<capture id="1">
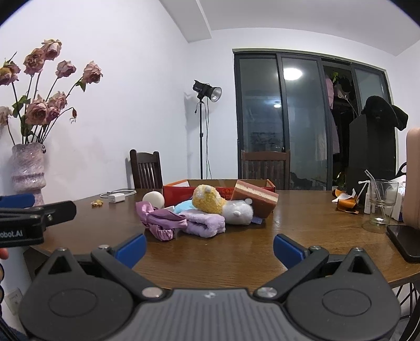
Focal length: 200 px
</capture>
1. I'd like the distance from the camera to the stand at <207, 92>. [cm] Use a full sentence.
From the lens, the stand at <207, 92> is about 188.0 cm away.
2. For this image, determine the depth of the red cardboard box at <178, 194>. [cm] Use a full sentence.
By my estimate, the red cardboard box at <178, 194> is 57.9 cm from the camera.
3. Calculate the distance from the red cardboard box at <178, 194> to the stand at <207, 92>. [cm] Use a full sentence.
The actual distance between the red cardboard box at <178, 194> and the stand at <207, 92> is close to 166.7 cm.
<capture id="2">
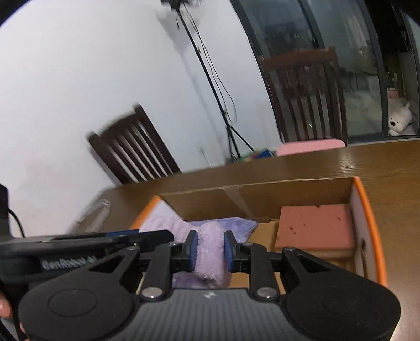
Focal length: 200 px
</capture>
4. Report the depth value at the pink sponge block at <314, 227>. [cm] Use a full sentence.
The z-distance from the camera to the pink sponge block at <314, 227> is 21.1 cm.
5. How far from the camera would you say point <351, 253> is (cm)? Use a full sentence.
The depth of point <351, 253> is 17.1 cm.
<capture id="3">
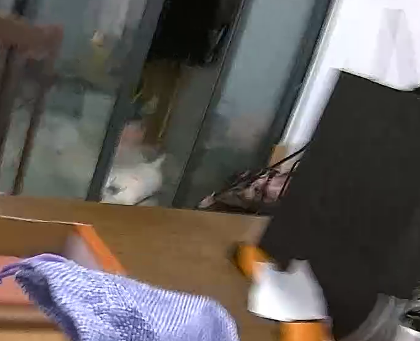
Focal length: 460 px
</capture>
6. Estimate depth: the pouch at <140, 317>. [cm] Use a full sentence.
By my estimate, the pouch at <140, 317> is 15.1 cm from the camera.
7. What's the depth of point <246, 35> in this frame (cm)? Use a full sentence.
The distance between the lens and point <246, 35> is 248.0 cm.
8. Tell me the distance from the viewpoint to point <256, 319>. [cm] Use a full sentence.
Seen from the camera, point <256, 319> lies at a depth of 53.4 cm.
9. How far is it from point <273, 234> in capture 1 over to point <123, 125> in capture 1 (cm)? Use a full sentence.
The Euclidean distance from point <273, 234> in capture 1 to point <123, 125> in capture 1 measures 106.7 cm.
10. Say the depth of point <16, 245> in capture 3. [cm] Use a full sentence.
Point <16, 245> in capture 3 sits 40.3 cm from the camera.
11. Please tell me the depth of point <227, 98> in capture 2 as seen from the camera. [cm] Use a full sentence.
The range from the camera to point <227, 98> in capture 2 is 154.1 cm.
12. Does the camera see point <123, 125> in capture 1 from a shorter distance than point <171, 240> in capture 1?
No.
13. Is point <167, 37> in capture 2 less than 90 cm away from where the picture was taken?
No.
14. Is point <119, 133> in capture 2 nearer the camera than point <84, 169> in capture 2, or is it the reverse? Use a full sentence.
Comparing point <119, 133> in capture 2 with point <84, 169> in capture 2, the nearer to the camera is point <84, 169> in capture 2.
